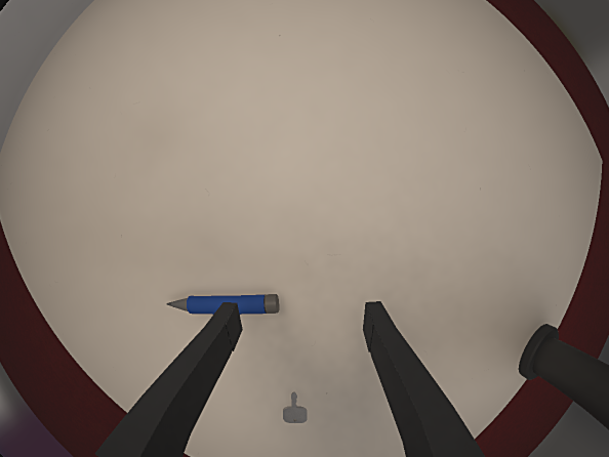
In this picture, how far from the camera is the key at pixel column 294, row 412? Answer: Roughly 19.4 cm.
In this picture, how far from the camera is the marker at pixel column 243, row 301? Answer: Roughly 17.9 cm.
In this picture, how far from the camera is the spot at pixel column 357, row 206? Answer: Roughly 19.3 cm.
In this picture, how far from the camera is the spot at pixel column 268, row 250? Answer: Roughly 19.3 cm.
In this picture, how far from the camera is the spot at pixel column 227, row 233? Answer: Roughly 19.2 cm.
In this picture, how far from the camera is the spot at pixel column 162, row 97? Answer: Roughly 18.8 cm.
